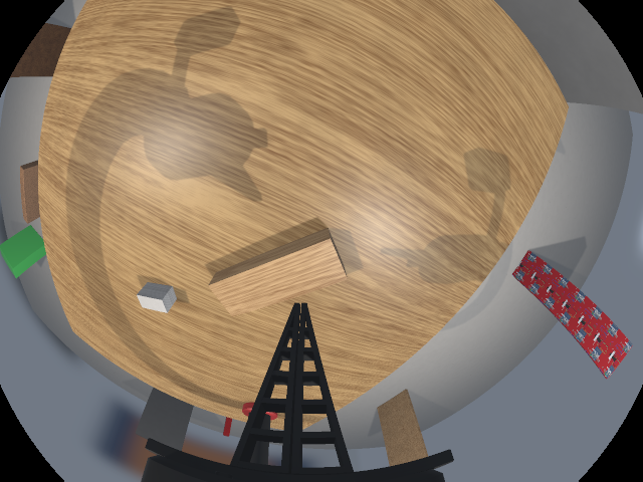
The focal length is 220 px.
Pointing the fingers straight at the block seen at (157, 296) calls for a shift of 201 mm to the left and 64 mm down.
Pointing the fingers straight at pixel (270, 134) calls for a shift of 31 mm to the left and 111 mm up.
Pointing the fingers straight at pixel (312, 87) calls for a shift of 8 mm to the right and 155 mm up.
